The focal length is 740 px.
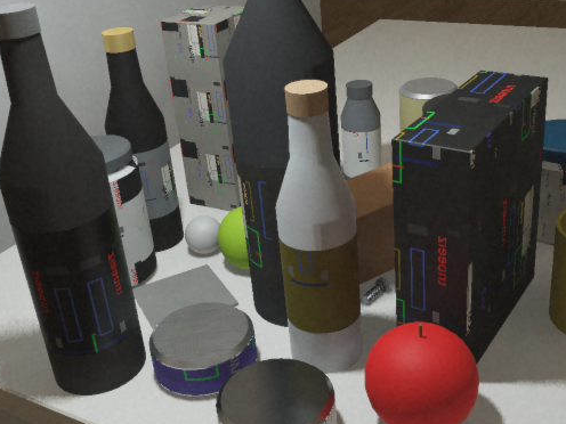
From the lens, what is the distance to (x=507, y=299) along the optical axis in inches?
24.56

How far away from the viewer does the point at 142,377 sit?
61.4cm

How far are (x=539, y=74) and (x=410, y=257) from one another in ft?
2.478

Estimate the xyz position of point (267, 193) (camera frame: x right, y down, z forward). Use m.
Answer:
(-0.012, -0.015, 0.594)

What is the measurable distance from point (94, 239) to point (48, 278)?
0.044 metres

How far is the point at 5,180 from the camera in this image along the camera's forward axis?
0.522m

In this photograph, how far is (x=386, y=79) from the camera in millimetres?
1228

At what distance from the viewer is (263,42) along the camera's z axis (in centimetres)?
54.5

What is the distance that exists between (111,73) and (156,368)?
11.61 inches

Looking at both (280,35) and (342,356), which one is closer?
(280,35)

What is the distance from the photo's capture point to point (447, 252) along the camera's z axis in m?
0.527

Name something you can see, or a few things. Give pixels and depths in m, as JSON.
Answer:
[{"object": "ball", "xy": [202, 234], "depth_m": 0.755}, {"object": "bolt", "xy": [376, 290], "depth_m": 0.677}, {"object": "can", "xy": [202, 348], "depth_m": 0.584}, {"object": "bottle", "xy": [64, 220], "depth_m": 0.528}]

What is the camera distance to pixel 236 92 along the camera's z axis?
567 millimetres

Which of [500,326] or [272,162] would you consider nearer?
[272,162]

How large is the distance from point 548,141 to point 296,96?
12.34 inches

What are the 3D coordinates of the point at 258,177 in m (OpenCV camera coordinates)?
(-0.019, -0.028, 0.591)

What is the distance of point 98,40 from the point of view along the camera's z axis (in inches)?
43.13
